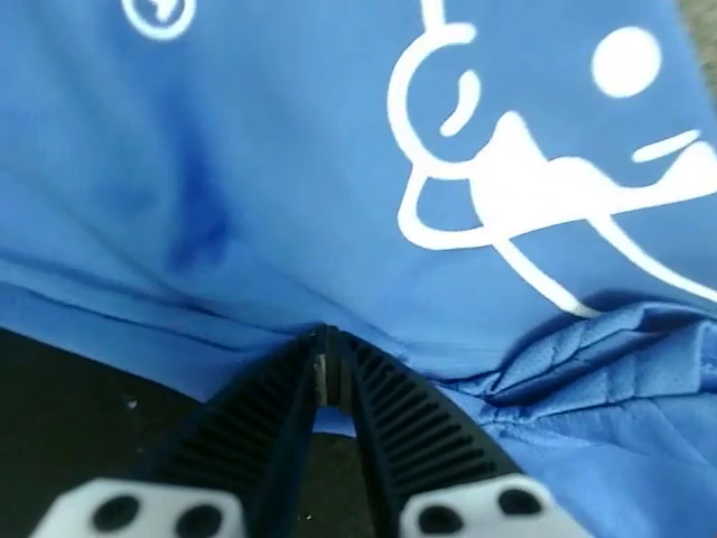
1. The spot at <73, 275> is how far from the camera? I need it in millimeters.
About 131 mm
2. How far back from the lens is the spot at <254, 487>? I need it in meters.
About 0.081 m
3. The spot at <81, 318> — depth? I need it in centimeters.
About 13.9 cm
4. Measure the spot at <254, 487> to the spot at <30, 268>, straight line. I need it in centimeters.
About 8.9 cm
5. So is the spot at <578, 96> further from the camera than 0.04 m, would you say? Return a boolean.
True
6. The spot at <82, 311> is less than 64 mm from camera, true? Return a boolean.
False
